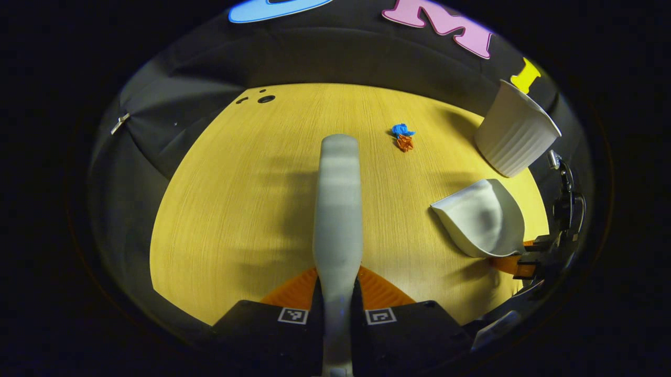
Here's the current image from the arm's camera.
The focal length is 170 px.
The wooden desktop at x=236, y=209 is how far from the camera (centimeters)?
About 21.0 cm
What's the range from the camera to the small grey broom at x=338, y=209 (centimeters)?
About 11.7 cm
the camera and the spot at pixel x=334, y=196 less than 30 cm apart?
Yes
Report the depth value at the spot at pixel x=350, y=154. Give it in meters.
About 0.141 m
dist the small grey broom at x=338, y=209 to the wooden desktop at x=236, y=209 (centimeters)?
About 17.2 cm
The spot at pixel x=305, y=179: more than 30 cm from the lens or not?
No
